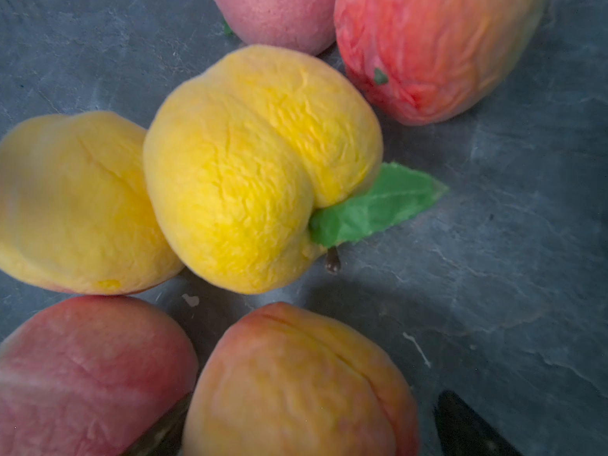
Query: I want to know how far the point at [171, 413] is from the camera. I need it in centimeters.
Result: 7.9 centimeters
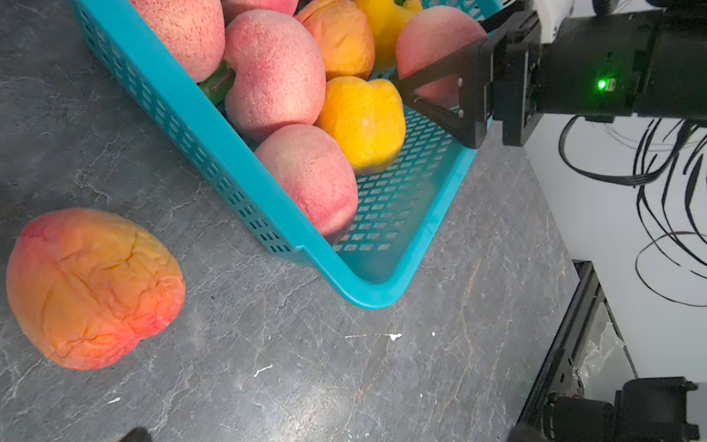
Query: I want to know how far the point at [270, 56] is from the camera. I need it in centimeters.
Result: 22.6 centimeters
